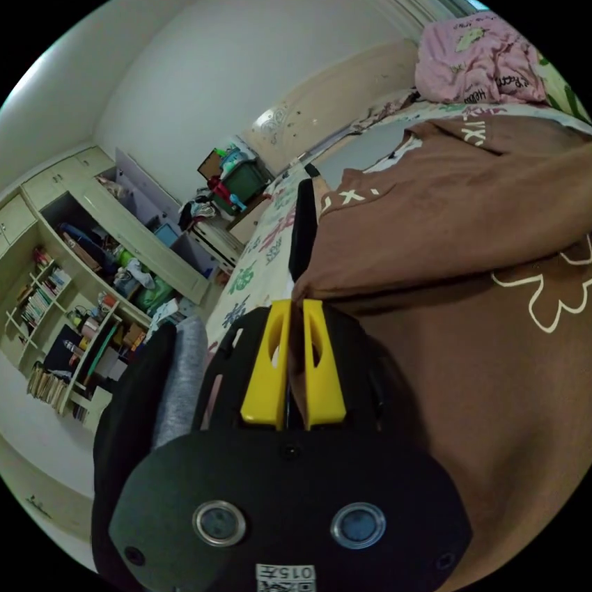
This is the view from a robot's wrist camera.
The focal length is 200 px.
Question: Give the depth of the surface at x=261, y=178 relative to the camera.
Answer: I'd say 82.7 in.

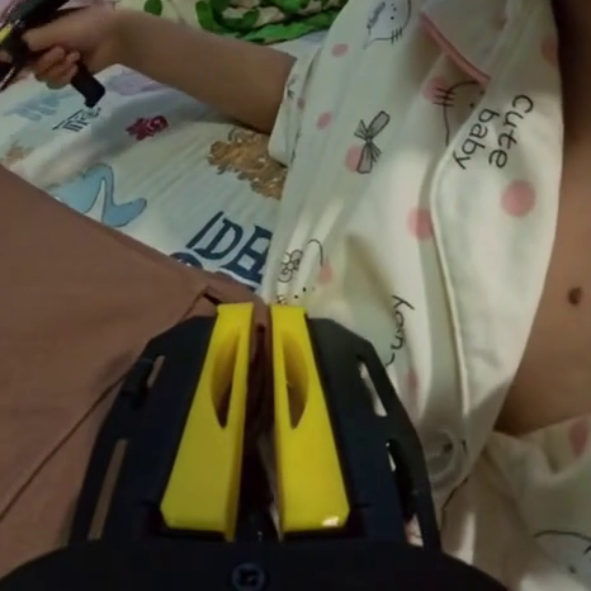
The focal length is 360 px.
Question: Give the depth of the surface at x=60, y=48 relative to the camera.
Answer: I'd say 11.2 in.

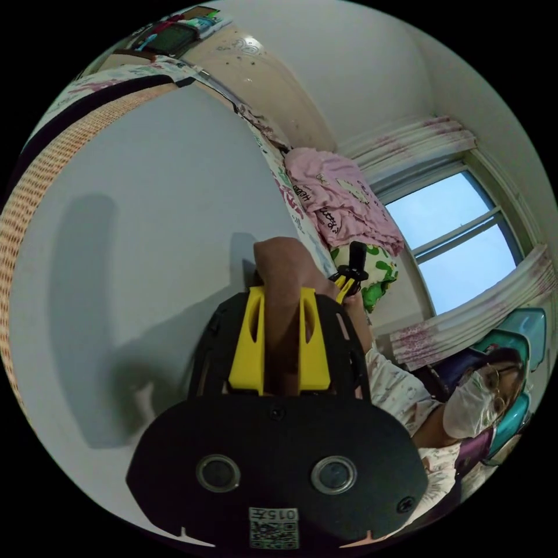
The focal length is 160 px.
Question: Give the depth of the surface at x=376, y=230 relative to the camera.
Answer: I'd say 43.2 in.

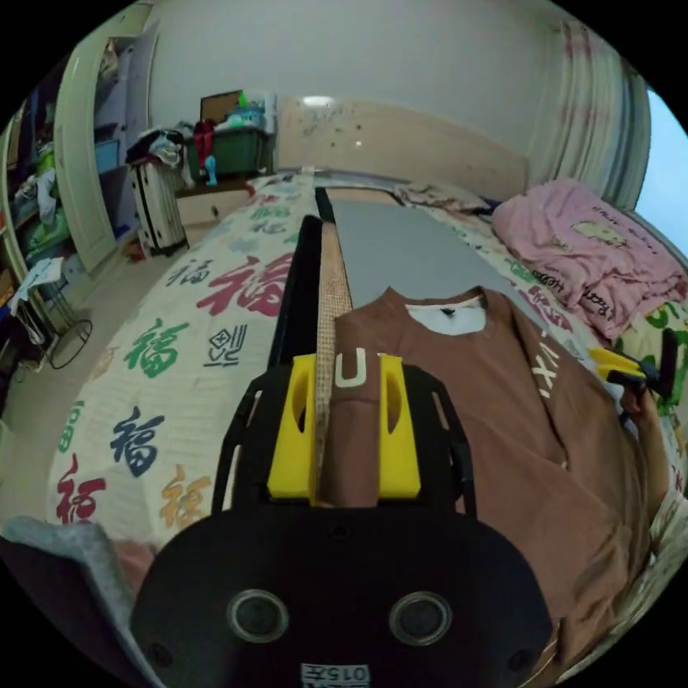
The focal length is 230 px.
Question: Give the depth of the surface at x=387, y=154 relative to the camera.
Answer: I'd say 68.0 in.

